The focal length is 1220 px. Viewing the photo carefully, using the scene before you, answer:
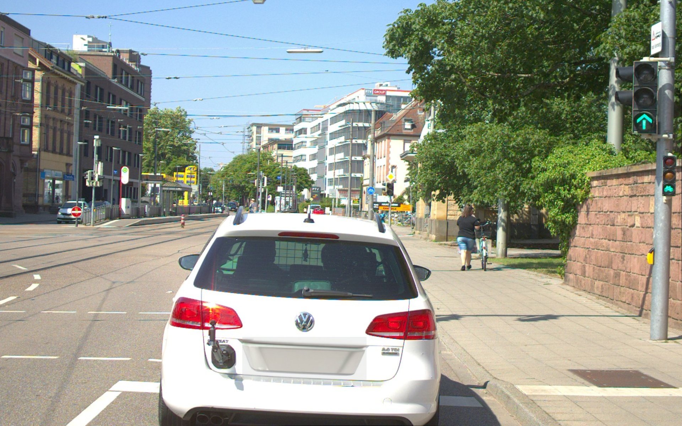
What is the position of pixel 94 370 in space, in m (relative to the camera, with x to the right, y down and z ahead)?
(-2.12, 1.39, 10.57)

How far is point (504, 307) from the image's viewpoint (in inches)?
712

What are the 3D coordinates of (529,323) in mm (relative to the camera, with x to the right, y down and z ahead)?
(2544, 1520, 16197)

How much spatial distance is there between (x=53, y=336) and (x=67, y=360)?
2.06 metres

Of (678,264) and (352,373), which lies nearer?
(352,373)

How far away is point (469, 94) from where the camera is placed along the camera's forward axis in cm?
2826

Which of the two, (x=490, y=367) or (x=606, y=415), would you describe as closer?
(x=606, y=415)

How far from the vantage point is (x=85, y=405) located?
8.81m

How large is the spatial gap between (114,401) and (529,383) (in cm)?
354

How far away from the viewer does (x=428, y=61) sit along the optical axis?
27423mm

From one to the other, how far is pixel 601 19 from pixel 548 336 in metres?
12.0

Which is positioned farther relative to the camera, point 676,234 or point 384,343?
point 676,234

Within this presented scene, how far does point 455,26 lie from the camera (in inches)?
994

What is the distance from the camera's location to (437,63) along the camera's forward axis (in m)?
27.6

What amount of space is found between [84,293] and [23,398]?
1070cm

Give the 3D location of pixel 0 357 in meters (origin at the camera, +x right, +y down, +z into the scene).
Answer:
(-3.19, 1.39, 11.48)

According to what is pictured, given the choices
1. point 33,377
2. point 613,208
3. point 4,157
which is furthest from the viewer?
point 4,157

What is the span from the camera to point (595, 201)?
20.8 metres

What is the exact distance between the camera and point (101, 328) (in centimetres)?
1392

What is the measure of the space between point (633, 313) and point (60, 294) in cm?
876

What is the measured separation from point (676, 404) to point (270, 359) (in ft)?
12.8

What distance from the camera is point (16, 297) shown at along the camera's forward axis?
18.7 m

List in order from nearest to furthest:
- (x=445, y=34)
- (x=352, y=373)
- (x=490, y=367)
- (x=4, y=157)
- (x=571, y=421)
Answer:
1. (x=352, y=373)
2. (x=571, y=421)
3. (x=490, y=367)
4. (x=445, y=34)
5. (x=4, y=157)
